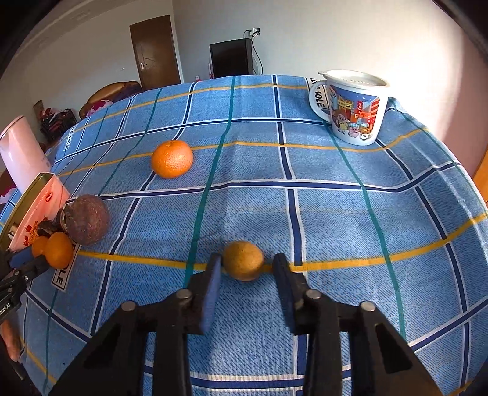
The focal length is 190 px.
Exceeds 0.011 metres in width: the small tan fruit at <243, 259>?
Yes.
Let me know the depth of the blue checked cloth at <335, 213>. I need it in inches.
5.8 inches.
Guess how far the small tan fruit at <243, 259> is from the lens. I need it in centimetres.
10.9 centimetres.
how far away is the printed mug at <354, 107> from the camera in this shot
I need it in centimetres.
17.9 centimetres.
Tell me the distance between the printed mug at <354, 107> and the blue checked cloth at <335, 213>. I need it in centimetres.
14.7 centimetres.
